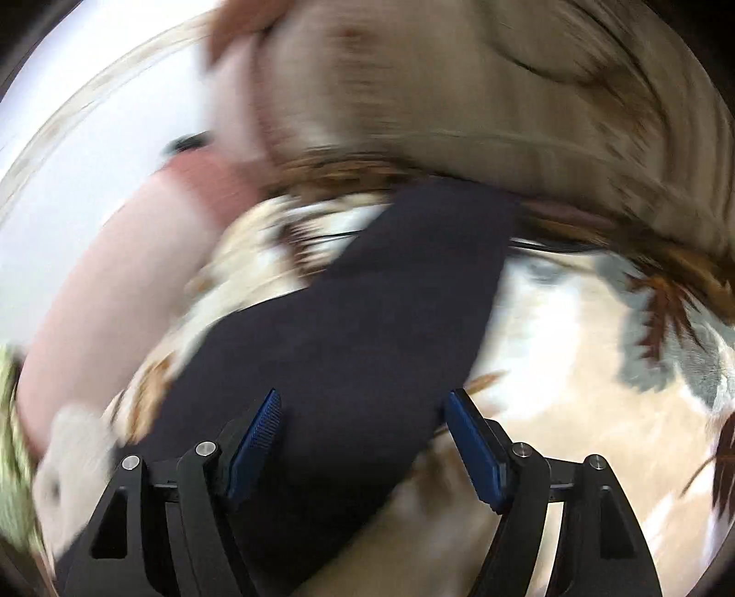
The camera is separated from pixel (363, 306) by 16.6 cm.
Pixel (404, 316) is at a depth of 15.9 cm.
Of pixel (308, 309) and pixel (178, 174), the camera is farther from pixel (178, 174).
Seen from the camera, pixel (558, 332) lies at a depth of 14.5 cm.
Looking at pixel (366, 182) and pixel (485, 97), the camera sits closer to pixel (485, 97).
